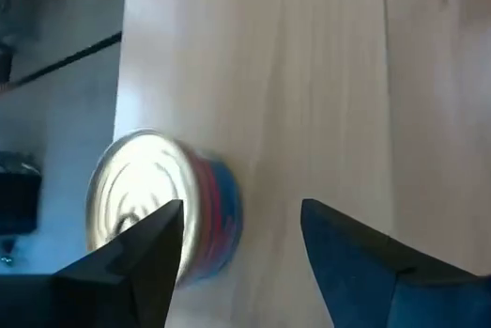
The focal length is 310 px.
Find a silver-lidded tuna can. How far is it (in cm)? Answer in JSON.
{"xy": [151, 172], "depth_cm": 14.7}
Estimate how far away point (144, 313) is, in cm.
6.6
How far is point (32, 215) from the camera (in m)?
2.432
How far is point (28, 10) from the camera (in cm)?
297.8
